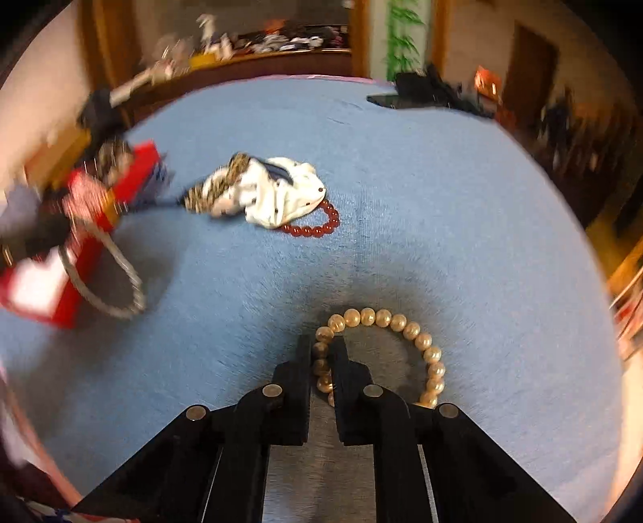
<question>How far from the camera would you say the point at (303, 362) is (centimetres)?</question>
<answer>Depth: 9.5 cm.</answer>
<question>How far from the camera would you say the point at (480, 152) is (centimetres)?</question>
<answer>Depth: 27.3 cm.</answer>
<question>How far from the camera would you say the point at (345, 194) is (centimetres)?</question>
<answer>Depth: 20.5 cm.</answer>
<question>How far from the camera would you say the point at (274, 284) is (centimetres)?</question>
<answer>Depth: 15.6 cm.</answer>
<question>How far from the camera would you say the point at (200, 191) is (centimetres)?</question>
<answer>Depth: 16.0 cm.</answer>
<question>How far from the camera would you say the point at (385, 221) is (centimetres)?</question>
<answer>Depth: 18.6 cm.</answer>
